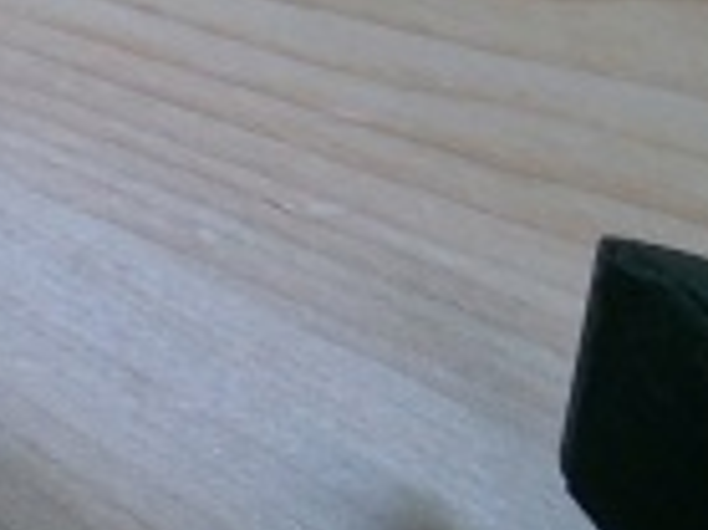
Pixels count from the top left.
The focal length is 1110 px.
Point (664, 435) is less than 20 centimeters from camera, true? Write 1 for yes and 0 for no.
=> 1
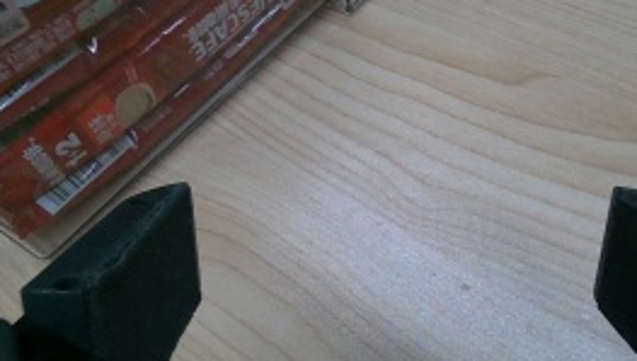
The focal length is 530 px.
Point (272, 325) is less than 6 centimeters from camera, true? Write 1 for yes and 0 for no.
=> 0
